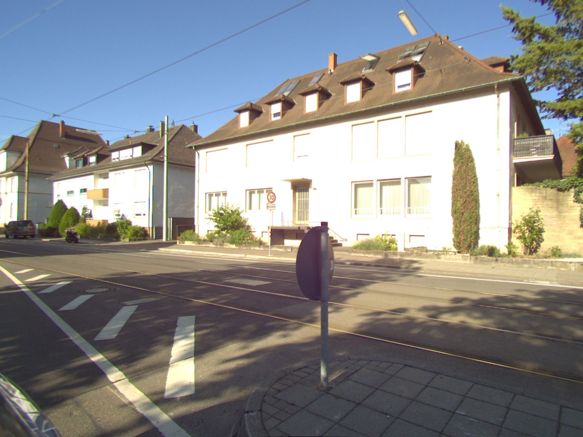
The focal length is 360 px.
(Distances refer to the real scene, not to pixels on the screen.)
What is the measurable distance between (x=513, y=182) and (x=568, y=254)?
3.66 meters

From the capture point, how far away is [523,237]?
1528 cm

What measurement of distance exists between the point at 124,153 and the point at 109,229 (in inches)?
332

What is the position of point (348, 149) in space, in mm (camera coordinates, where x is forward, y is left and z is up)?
(20249, -3234, 3762)

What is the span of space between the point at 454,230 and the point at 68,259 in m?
16.1

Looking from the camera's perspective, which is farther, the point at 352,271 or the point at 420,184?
the point at 420,184

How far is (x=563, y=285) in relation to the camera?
930cm

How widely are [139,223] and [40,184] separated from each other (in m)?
29.4

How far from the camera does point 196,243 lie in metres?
25.7

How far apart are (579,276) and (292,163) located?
51.5ft

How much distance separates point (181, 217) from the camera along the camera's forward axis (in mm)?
31938

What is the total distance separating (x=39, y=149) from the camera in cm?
5575

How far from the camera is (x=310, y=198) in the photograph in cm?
2183

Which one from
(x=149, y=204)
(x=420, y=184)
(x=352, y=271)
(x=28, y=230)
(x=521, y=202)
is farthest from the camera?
(x=28, y=230)

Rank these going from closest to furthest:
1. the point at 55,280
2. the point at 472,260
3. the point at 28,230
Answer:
the point at 55,280 → the point at 472,260 → the point at 28,230

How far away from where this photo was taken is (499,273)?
11.7 meters

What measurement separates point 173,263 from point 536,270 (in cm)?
1263

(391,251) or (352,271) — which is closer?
(352,271)

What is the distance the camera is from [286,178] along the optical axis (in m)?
21.8

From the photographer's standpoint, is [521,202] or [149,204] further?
[149,204]

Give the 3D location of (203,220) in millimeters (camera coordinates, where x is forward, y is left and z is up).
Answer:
(28480, 6812, -187)

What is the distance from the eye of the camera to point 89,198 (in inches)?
1617

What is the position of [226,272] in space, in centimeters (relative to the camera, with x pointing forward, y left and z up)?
(1080, 190, -156)
